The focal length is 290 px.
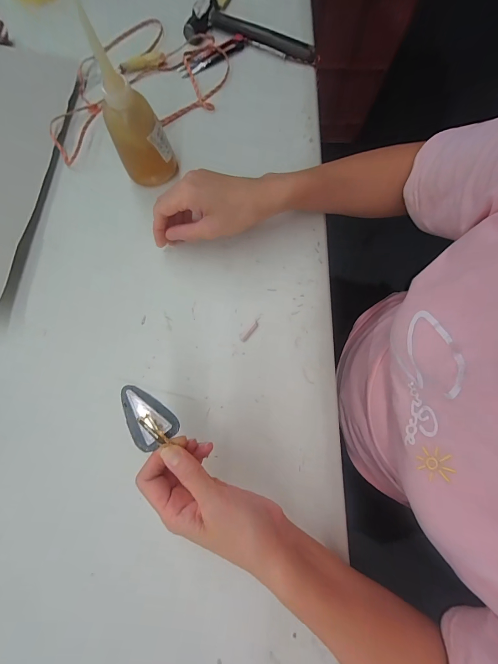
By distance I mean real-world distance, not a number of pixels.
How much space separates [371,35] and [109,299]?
46.91 inches

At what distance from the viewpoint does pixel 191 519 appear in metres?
0.23

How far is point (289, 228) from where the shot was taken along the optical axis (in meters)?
0.38

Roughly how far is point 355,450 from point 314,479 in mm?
151

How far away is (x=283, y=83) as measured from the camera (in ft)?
1.37

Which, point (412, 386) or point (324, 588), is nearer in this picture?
point (324, 588)

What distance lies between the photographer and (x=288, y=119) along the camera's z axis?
409 millimetres

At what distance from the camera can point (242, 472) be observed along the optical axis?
1.058 feet

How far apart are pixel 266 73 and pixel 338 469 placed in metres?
0.54

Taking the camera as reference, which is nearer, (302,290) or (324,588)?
(324,588)

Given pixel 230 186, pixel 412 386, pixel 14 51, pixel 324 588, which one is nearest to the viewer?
pixel 324 588

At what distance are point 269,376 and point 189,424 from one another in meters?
0.11

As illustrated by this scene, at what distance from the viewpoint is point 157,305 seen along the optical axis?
364mm

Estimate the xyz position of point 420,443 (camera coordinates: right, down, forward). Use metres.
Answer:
(0.158, 0.102, 0.269)

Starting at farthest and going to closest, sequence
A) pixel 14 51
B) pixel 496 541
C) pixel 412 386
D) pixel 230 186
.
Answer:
1. pixel 14 51
2. pixel 230 186
3. pixel 412 386
4. pixel 496 541

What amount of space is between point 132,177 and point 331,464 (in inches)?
16.97

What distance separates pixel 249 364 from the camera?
1.139 ft

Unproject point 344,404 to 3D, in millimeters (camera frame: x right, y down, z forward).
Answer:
(143, 109, 438)

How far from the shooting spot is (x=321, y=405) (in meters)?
0.34

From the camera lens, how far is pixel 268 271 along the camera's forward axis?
0.37 meters

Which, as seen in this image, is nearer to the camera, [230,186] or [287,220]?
[230,186]

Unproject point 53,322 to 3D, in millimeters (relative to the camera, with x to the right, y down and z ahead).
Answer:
(-244, -12, 364)

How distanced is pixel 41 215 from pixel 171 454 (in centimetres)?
36.0
